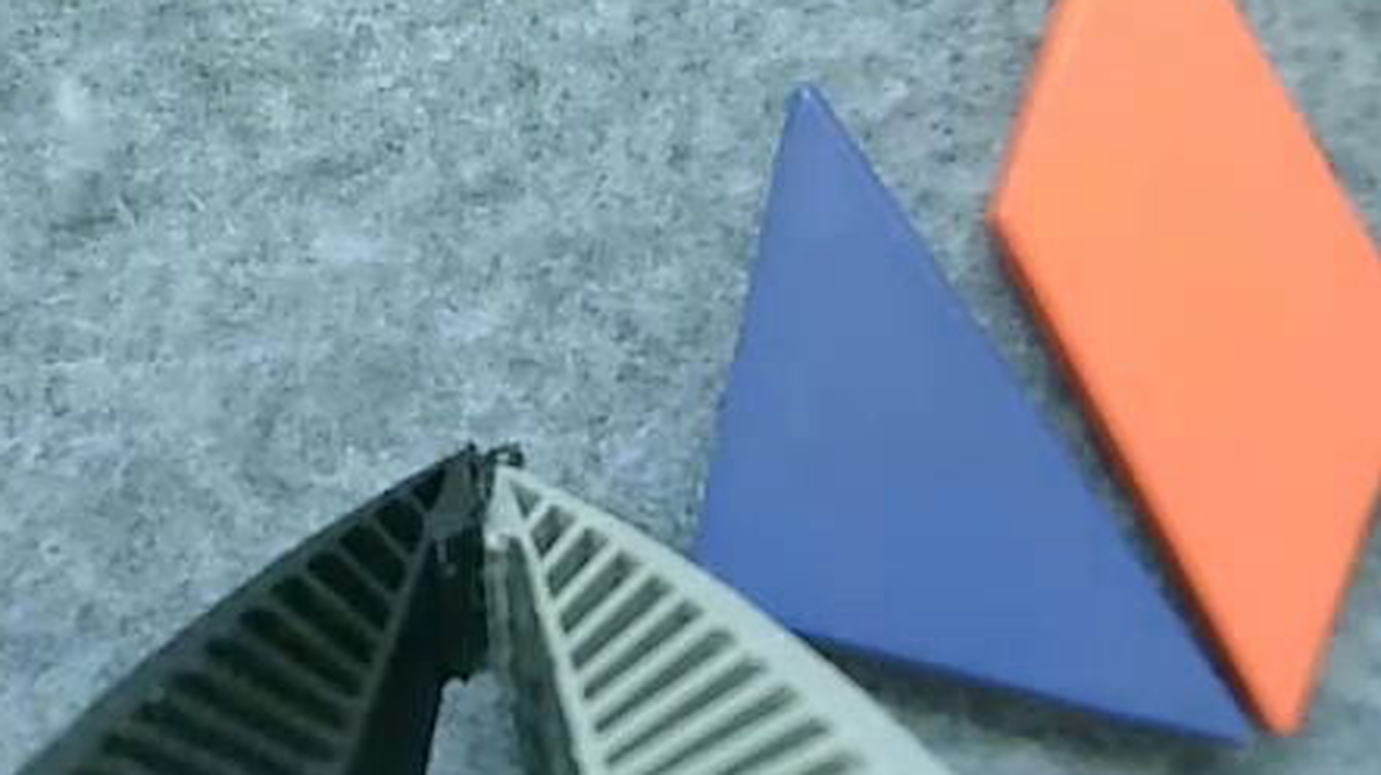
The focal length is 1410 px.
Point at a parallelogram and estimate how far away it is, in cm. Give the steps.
Location: (1210, 273)
Edge pixels: (1065, 367), (1354, 206)
Apparent size = sqrt((1354 - 1065)^2 + (367 - 206)^2) = 331 px
Actual size: about 2.6 cm
Distance = focal length * actual size / apparent size = 1410 * 2.6 / 331 = 11.1 cm
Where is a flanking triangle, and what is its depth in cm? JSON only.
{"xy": [910, 464], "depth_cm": 11.7}
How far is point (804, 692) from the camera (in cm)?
9.3
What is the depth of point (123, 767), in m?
0.089
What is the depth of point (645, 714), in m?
0.092
